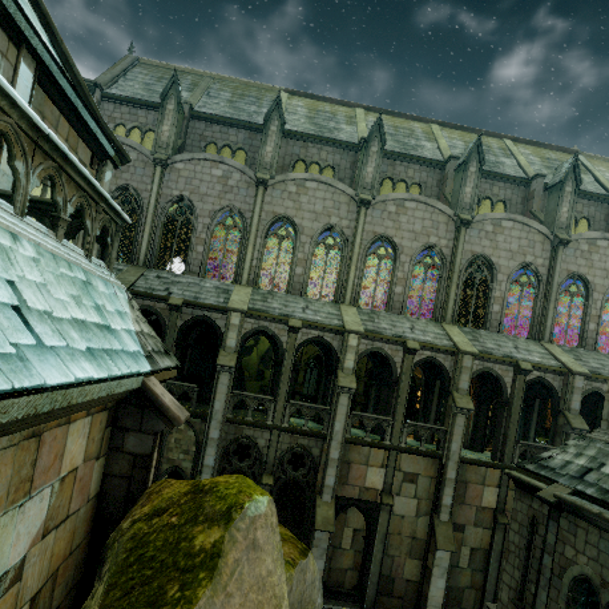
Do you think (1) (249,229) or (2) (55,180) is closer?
(2) (55,180)

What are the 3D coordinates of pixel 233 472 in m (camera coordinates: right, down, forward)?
(-3.86, 9.06, 21.84)

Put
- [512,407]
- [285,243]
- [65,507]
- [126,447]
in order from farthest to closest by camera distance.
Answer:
[285,243]
[512,407]
[126,447]
[65,507]

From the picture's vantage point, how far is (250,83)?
3473cm

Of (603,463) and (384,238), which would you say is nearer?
(603,463)

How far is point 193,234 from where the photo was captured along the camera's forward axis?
24670 mm

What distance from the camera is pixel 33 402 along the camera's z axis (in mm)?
2964

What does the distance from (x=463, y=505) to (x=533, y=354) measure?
910 cm

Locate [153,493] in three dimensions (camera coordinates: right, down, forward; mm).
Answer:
(-2022, 2530, 5319)

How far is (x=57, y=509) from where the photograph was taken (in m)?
4.42

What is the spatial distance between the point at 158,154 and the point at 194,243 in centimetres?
530

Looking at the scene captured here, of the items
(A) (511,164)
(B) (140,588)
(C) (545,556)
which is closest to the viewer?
(B) (140,588)

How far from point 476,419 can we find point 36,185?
1001 inches

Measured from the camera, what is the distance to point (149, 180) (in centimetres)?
2474

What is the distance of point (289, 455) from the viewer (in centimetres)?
2085

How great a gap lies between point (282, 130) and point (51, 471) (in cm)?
2461

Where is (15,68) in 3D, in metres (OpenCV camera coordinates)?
(-5.10, -4.11, 7.60)

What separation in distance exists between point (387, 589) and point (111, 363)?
2187 cm

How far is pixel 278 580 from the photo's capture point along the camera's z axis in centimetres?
460

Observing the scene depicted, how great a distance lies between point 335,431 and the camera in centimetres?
2064

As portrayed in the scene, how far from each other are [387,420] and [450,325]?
23.9 feet

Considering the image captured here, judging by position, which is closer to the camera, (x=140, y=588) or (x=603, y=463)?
(x=140, y=588)

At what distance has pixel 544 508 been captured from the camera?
11828mm
